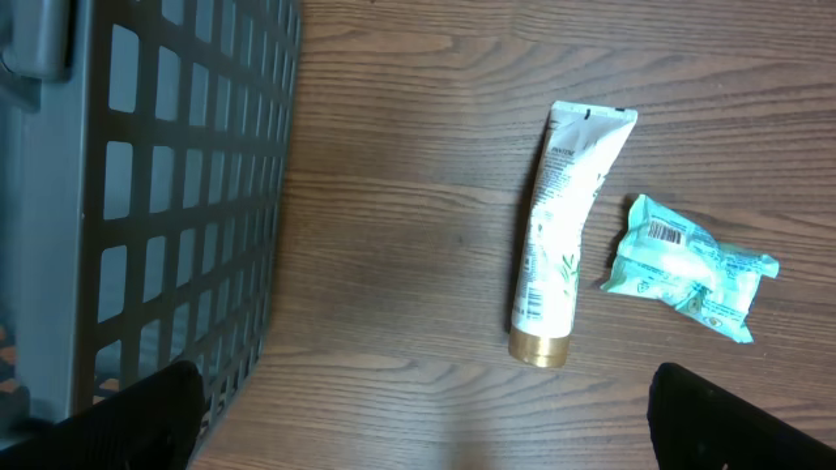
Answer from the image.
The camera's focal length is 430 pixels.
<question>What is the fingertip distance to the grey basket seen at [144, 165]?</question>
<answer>The fingertips are 13.0 centimetres from the grey basket seen at [144, 165].</answer>
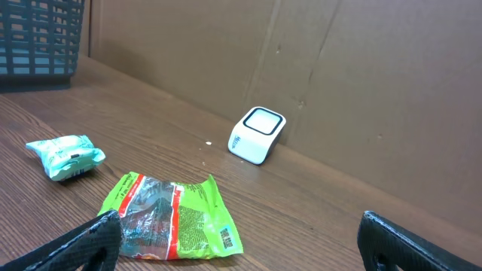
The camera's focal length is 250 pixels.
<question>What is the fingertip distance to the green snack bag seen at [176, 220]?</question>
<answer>The fingertips are 21.9 centimetres from the green snack bag seen at [176, 220].</answer>
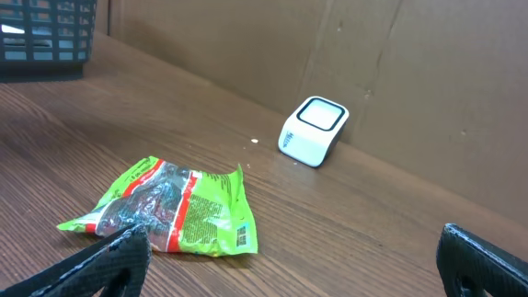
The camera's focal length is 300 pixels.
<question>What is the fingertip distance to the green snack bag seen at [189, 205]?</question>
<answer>The fingertips are 24.9 centimetres from the green snack bag seen at [189, 205].</answer>
